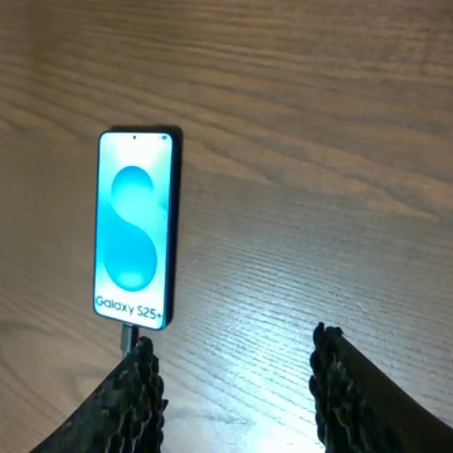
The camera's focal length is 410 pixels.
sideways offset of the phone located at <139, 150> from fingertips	6.8 cm left
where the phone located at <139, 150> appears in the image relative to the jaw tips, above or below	above
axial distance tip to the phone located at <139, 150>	24.5 cm
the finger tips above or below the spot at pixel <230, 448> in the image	above
